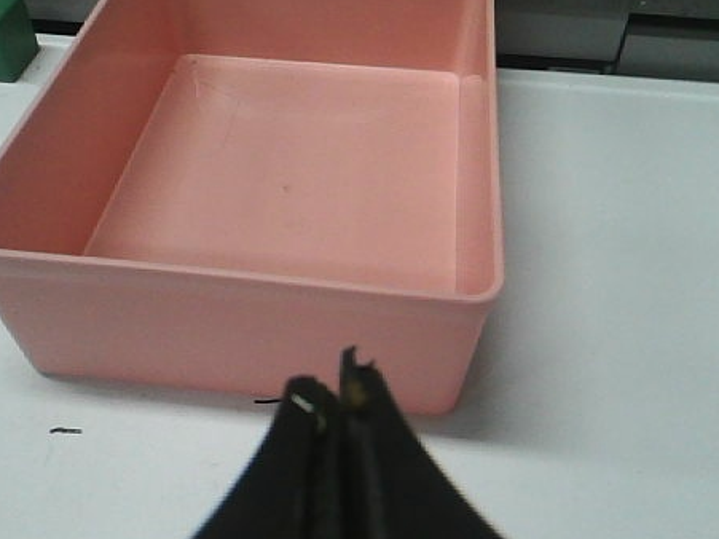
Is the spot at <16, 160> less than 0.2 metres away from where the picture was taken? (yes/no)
No
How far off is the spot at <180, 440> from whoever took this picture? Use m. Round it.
I'd estimate 0.38 metres.
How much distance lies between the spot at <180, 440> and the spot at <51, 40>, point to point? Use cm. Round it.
Close to 38 centimetres.
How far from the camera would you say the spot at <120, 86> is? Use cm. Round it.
49 centimetres from the camera.
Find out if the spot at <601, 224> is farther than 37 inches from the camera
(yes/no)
No
